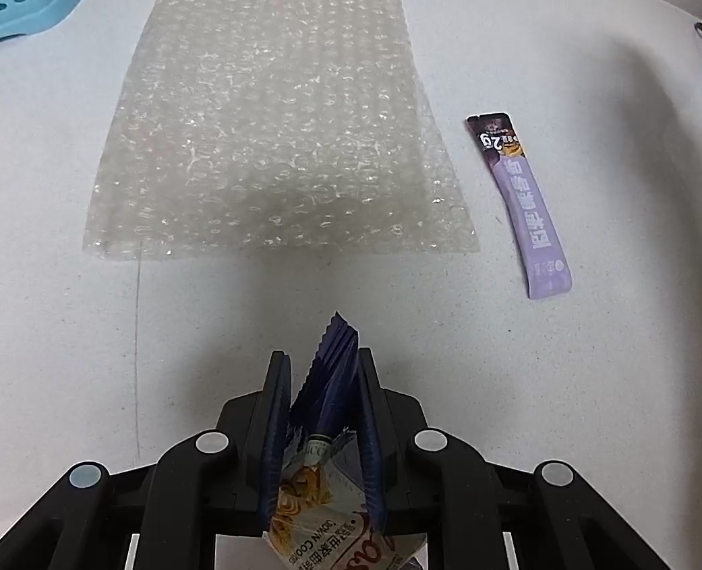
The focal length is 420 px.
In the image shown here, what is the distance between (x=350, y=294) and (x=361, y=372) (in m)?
0.079

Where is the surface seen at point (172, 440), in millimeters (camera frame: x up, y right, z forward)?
(-67, -74, 154)

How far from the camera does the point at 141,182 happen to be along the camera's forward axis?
0.189 meters

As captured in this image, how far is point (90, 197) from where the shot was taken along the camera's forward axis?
185 mm

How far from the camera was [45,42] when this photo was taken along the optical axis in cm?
22.7

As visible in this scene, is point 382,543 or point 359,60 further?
point 359,60

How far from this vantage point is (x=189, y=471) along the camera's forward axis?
66 millimetres

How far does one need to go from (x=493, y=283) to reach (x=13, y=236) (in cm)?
25.6

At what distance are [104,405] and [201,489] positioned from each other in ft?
0.410

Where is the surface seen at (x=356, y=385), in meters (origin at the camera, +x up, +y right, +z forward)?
(-0.025, 0.002, 0.103)

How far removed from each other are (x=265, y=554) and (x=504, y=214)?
192mm

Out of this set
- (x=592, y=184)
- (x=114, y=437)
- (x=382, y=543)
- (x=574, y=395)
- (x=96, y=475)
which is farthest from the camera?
(x=592, y=184)

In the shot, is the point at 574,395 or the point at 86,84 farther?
the point at 86,84

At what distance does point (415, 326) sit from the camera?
17.8cm

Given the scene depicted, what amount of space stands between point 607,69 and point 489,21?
4.11 inches

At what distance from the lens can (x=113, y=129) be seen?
0.199 metres

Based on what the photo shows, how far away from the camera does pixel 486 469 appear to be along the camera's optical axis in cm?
6.9

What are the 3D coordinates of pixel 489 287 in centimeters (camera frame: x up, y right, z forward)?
(-0.1, 6.4, 18.6)

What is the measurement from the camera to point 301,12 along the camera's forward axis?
0.779ft

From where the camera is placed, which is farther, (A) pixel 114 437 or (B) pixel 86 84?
(B) pixel 86 84

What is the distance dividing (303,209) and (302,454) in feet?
0.402

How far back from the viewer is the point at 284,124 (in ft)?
0.672

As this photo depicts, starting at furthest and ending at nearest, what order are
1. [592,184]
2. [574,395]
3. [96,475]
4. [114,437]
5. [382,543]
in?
[592,184], [574,395], [114,437], [382,543], [96,475]
